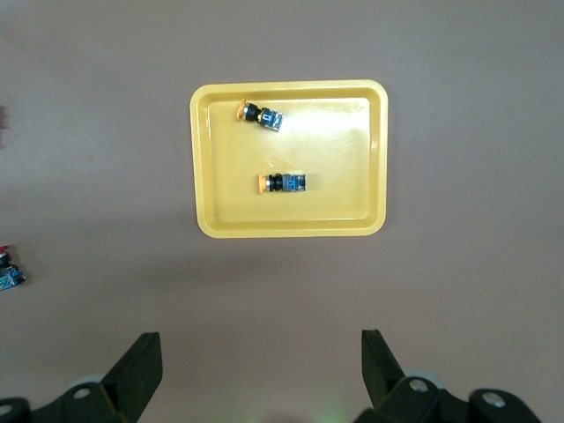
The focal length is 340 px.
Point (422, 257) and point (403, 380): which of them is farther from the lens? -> point (422, 257)
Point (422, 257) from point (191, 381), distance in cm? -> 51.9
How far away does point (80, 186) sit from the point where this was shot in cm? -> 63.2
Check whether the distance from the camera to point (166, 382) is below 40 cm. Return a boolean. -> false
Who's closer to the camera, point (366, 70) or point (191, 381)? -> point (366, 70)
